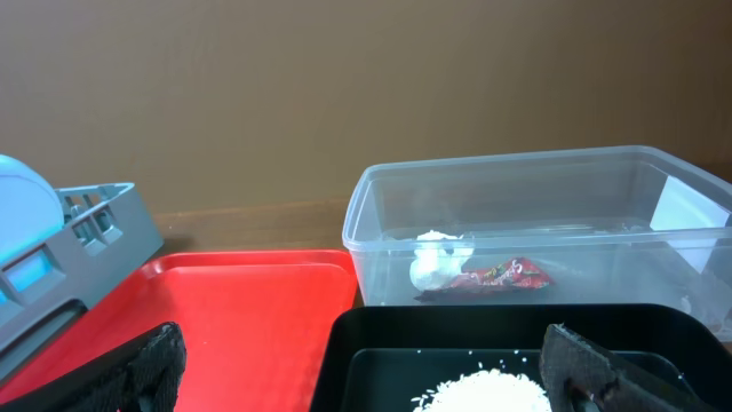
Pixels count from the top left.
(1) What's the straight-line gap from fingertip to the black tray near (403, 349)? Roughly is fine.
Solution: ~0.25 m
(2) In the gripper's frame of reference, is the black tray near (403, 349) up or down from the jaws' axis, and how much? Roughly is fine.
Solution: down 0.18 m
